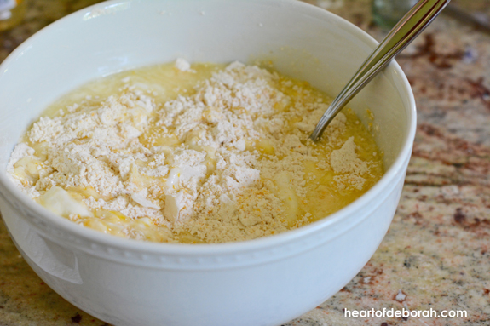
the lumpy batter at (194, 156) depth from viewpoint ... 40.5 cm
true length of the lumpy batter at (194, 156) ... 21.0 cm
